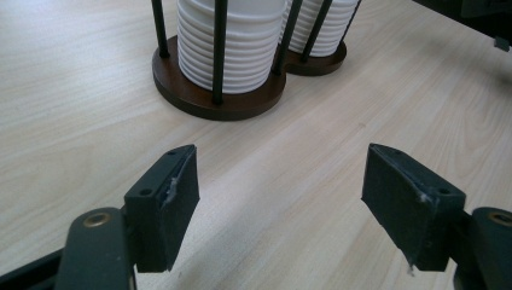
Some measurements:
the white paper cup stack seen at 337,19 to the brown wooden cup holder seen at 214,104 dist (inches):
5
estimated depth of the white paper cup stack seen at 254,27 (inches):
6
